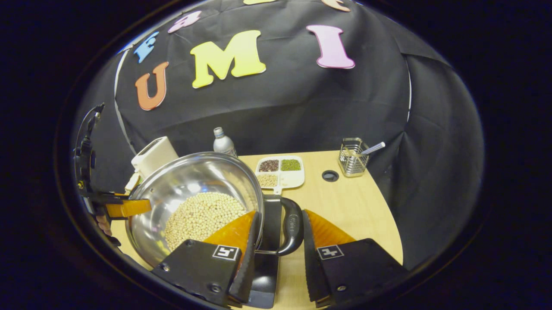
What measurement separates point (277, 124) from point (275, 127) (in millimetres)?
18

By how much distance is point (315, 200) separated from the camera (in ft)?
1.097

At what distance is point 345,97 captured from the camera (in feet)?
1.633

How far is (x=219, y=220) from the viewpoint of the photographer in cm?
17.5

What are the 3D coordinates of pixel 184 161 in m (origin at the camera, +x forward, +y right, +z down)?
(0.229, -0.181, 0.007)

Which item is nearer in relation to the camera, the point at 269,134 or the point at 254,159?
the point at 254,159

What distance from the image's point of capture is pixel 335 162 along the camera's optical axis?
466 mm

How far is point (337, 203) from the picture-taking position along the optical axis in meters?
0.315

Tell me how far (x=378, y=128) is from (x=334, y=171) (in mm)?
419

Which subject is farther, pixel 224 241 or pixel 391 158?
pixel 391 158

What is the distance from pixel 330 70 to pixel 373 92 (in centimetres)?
23.1

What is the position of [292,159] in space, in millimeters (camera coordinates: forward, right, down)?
(500, 56, 4)

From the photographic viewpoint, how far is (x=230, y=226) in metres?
0.098

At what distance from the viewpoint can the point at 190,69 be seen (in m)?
0.435

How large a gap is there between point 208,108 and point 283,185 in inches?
21.04

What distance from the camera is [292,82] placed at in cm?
49.3

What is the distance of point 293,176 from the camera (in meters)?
0.418

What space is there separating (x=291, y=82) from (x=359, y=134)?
0.421m

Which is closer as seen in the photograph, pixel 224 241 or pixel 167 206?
pixel 224 241

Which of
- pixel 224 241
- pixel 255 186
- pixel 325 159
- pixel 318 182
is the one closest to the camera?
pixel 224 241

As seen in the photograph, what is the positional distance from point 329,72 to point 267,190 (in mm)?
571

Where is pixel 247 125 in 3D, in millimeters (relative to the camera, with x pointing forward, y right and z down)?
(626, -138, -174)

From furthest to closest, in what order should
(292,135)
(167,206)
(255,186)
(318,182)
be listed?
(292,135) > (318,182) > (167,206) > (255,186)
